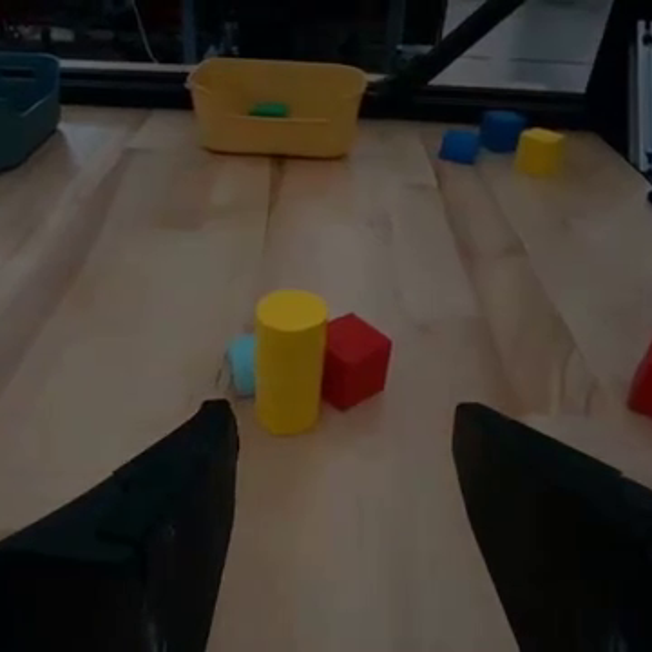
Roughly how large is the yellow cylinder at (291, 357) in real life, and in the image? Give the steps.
Real size ≈ 6.4 cm
Edges: (291, 290), (291, 433)
Size in the image = 433 - 290 = 143 px
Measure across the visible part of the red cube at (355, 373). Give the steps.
Real size ≈ 4.1 cm
Edges: (353, 405), (360, 319)
Size in the image = √((360 - 353)² + (405 - 319)²) = 86 px
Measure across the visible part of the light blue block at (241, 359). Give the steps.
Real size ≈ 2.9 cm
Edges: (241, 335), (241, 395)
Size in the image = 395 - 335 = 60 px
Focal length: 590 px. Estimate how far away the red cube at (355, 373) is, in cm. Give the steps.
Distance from the camera = focal length × real size / size in the image = 590 × 4.1 / 86 = 28.1 cm
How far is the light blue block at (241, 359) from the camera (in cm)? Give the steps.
Distance from the camera = focal length × real size / size in the image = 590 × 2.9 / 60 = 28.5 cm
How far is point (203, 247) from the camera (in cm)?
39.2
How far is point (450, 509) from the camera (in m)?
0.234
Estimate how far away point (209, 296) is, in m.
0.347
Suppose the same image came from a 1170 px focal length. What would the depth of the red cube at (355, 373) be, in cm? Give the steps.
Distance from the camera = focal length × real size / size in the image = 1170 × 4.1 / 86 = 55.8 cm
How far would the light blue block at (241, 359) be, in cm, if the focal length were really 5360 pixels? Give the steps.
Distance from the camera = focal length × real size / size in the image = 5360 × 2.9 / 60 = 259.1 cm
